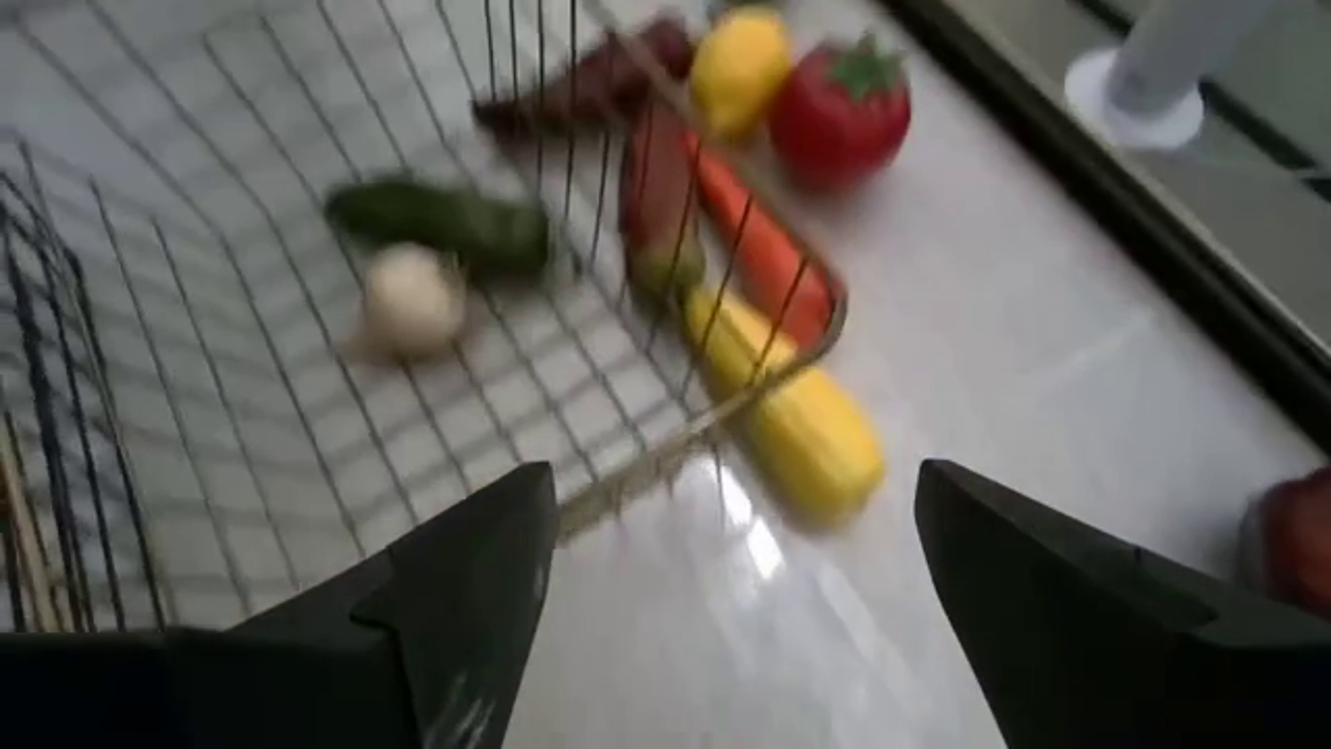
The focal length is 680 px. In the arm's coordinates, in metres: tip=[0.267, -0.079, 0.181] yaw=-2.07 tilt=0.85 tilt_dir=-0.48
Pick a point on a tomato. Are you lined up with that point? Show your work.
Tomato: at (839, 115)
Going straight down, the gripper lands at: (714, 641)
Offset right in the picture: about 0.063 m
Offset up in the picture: about 0.219 m
Picture right, in the arm's axes = (cos(yaw), sin(yaw)) = (cos(-2.07), sin(-2.07)) = (-0.479, -0.878)
Picture up, in the arm's axes = (-sin(yaw), cos(yaw)) = (0.878, -0.479)
Move = offset right * picture right + offset up * picture up = 0.063 * (-0.479, -0.878) + 0.219 * (0.878, -0.479) = (0.162, -0.160) m
Goal = tip + move = (0.267, -0.079) + (0.162, -0.160) = (0.429, -0.239) m
Distance to move = sqrt(0.162^2 + (-0.160)^2) = 0.228 m
Lined up (within 0.02 m)? 0.228 >= 0.02, so no
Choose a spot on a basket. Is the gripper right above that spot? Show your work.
Basket: at (223, 458)
Going straight down, the gripper lands at: (714, 641)
Offset right in the picture: about -0.221 m
Offset up in the picture: about 0.077 m
Picture right, in the arm's axes = (cos(yaw), sin(yaw)) = (cos(-2.07), sin(-2.07)) = (-0.479, -0.878)
Picture up, in the arm's axes = (-sin(yaw), cos(yaw)) = (0.878, -0.479)
Move = offset right * picture right + offset up * picture up = -0.221 * (-0.479, -0.878) + 0.077 * (0.878, -0.479) = (0.173, 0.157) m
Goal = tip + move = (0.267, -0.079) + (0.173, 0.157) = (0.440, 0.078) m
Distance to move = sqrt(0.173^2 + 0.157^2) = 0.234 m
Lined up (within 0.02 m)? 0.234 >= 0.02, so no
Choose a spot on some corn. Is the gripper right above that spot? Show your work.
Corn: at (812, 437)
Going straight down, the gripper lands at: (714, 641)
Offset right in the picture: about 0.040 m
Offset up in the picture: about 0.071 m
Picture right, in the arm's axes = (cos(yaw), sin(yaw)) = (cos(-2.07), sin(-2.07)) = (-0.479, -0.878)
Picture up, in the arm's axes = (-sin(yaw), cos(yaw)) = (0.878, -0.479)
Move = offset right * picture right + offset up * picture up = 0.040 * (-0.479, -0.878) + 0.071 * (0.878, -0.479) = (0.043, -0.069) m
Goal = tip + move = (0.267, -0.079) + (0.043, -0.069) = (0.310, -0.148) m
Distance to move = sqrt(0.043^2 + (-0.069)^2) = 0.081 m
Lined up (within 0.02 m)? 0.081 >= 0.02, so no
